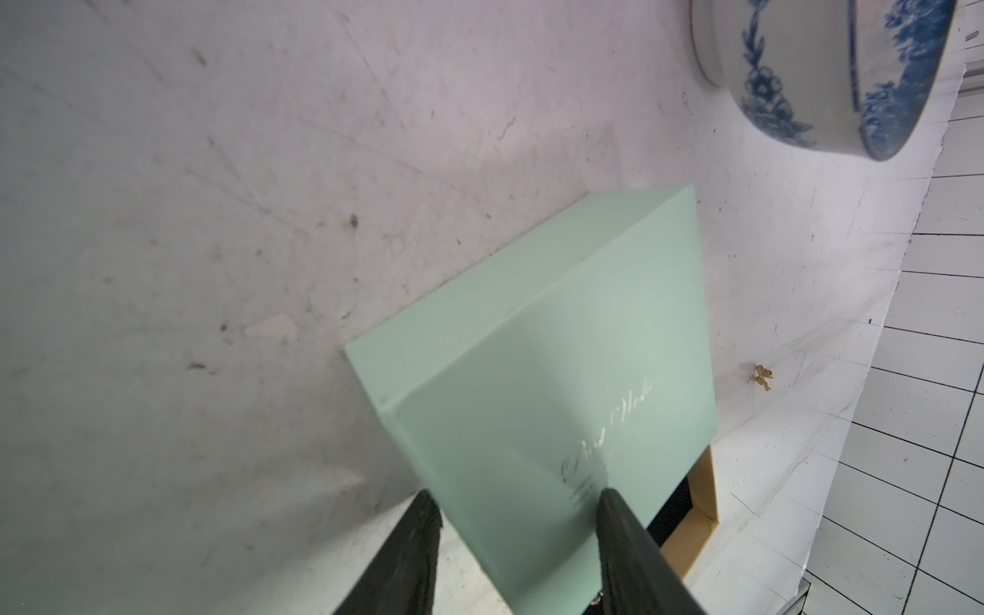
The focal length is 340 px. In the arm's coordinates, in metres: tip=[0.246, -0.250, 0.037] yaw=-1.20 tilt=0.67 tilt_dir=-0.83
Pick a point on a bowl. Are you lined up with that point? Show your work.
Bowl: pixel (825, 69)
Spot straight below the gripper: (501, 501)
Error right in the picture ~ 0.081 m
Error up in the picture ~ 0.107 m
Picture right, in the arm's axes = (cos(yaw), sin(yaw)) = (cos(-1.20), sin(-1.20)) = (0.362, -0.932)
Picture up, in the arm's axes = (-sin(yaw), cos(yaw)) = (0.932, 0.362)
Move = error right * picture right + error up * picture up = 0.081 * (0.362, -0.932) + 0.107 * (0.932, 0.362) = (0.129, -0.037) m
New position = tip + move = (0.246, -0.250) + (0.129, -0.037) = (0.375, -0.287) m
Distance to move = sqrt(0.129**2 + (-0.037)**2) = 0.134 m
Lined up (within 0.02 m)? 0.134 >= 0.02, so no
